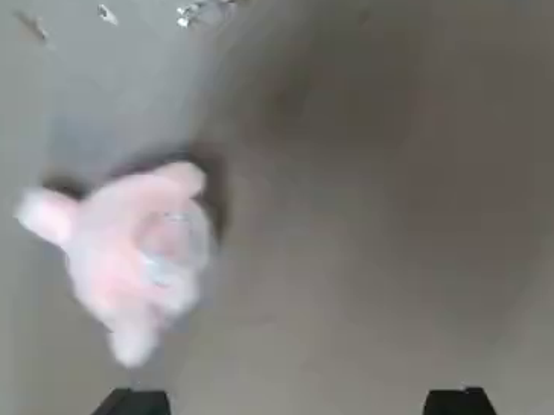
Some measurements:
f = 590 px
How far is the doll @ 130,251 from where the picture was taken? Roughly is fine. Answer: Around 29 centimeters.
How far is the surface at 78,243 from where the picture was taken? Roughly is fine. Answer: Around 30 centimeters.
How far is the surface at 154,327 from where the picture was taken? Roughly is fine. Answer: Around 30 centimeters.
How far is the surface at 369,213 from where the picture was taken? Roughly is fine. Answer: Around 36 centimeters.
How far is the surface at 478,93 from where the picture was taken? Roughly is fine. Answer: Around 34 centimeters.
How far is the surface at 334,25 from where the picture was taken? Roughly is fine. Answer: Around 33 centimeters.
